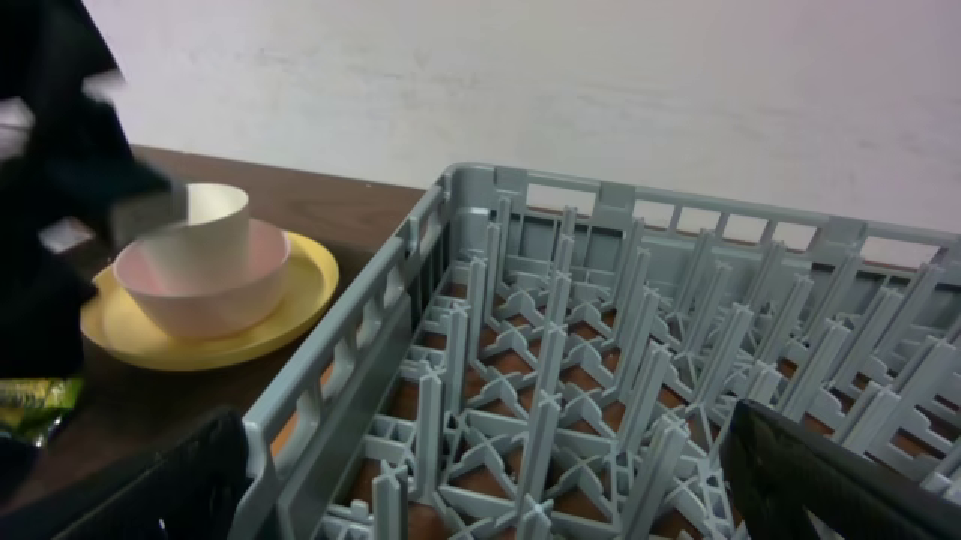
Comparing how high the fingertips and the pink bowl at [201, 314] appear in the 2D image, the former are lower.
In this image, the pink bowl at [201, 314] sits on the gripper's left.
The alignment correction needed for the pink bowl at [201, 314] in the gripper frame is 18.6 cm left and 9.3 cm down.
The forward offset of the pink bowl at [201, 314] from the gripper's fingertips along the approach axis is 21.1 cm.
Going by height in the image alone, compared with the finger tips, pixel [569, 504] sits lower.
